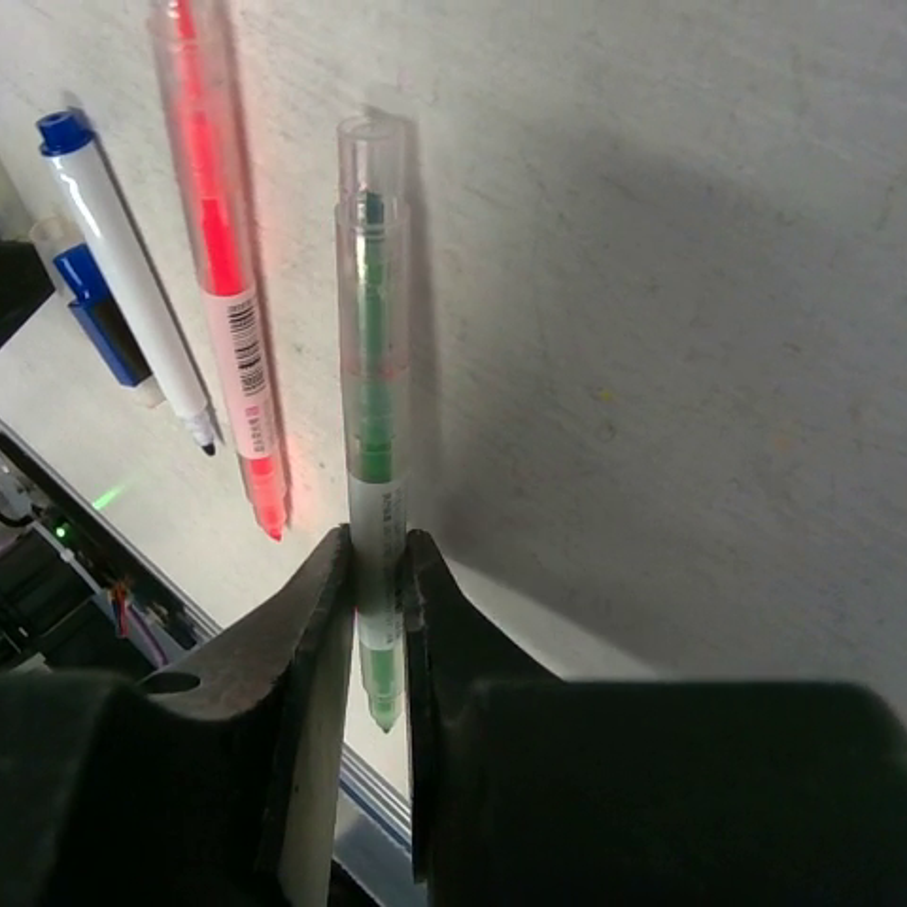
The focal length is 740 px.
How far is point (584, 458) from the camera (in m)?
0.102
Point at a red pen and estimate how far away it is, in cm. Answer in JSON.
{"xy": [214, 265], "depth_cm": 12.2}
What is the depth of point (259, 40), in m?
0.093
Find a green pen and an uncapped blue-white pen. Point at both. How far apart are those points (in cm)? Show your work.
Green pen: pixel (371, 378), depth: about 11.3 cm
Uncapped blue-white pen: pixel (110, 246), depth: about 14.9 cm
Gap across the image: about 6.3 cm
Depth gap = 14.9 - 11.3 = 3.6 cm
Total distance = sqrt(gap across the image^2 + depth gap^2) = sqrt(6.3^2 + 3.6^2) = 7.3 cm
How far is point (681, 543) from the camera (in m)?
0.099
